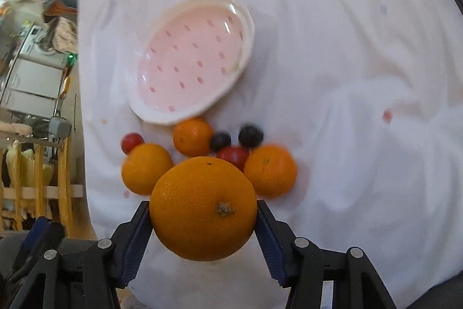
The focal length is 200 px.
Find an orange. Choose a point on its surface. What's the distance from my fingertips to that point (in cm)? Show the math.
Where the fingertips would meet: at (204, 208), depth ≈ 12.9 cm
Orange: at (202, 203), depth ≈ 9.3 cm
Ahead = object depth - fingertip depth = 9.3 - 12.9 = -3.6 cm
Right of the fingertips ≈ -0.1 cm
Down from the fingertips ≈ -1.3 cm
Distance = √(ahead² + right² + down²) = √((-3.6)² + (-0.1)² + (-1.3)²) = 3.8 cm
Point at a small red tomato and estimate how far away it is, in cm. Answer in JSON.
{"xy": [130, 140], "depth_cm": 24.2}
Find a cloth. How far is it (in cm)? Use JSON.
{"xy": [355, 78], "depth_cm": 13.6}
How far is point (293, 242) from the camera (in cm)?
7.5
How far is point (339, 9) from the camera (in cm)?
13.9
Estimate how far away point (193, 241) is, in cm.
9.1
